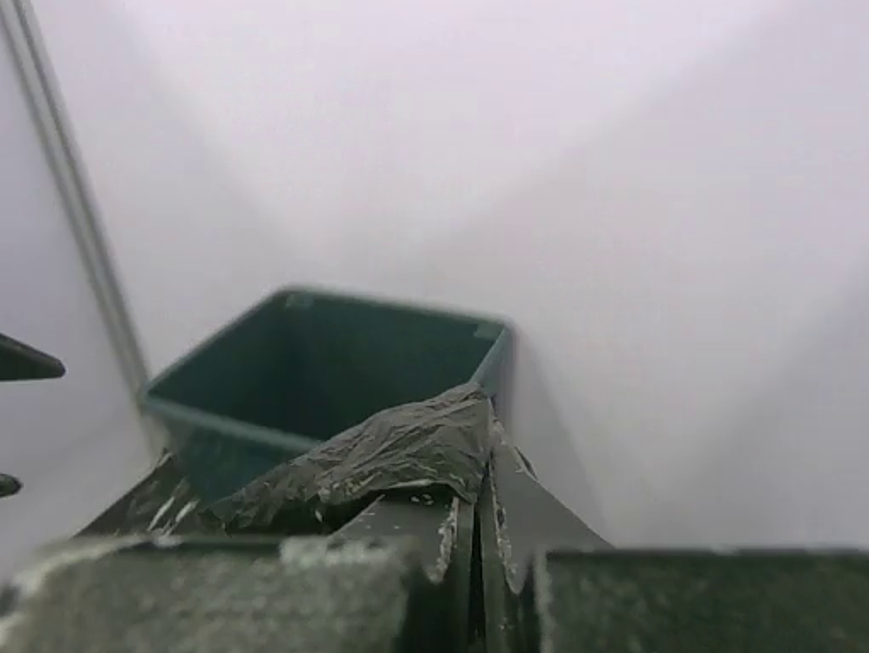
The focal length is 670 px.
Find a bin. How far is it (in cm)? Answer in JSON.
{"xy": [326, 365], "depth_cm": 87.6}
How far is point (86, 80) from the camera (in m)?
0.819
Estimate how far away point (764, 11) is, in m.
0.523
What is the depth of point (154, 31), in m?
0.746
